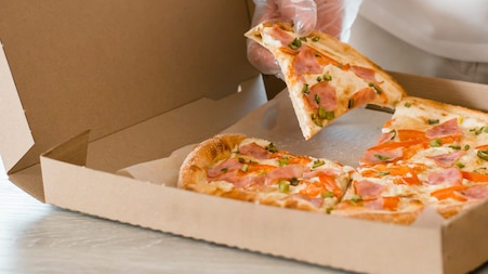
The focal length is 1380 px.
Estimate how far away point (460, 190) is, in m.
0.947
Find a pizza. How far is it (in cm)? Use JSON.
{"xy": [383, 171], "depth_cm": 99.7}
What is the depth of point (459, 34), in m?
1.197
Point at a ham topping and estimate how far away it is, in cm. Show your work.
Position in the image: (382, 155)
Opposite edges: (360, 159), (404, 152)
Span in the image = √((404 - 360)² + (159 - 152)²) = 45 px
True span ≈ 3.3 cm
Distance = focal length × true span / span in the image = 1380 × 3.3 / 45 = 101.2 cm
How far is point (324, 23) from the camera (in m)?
1.218
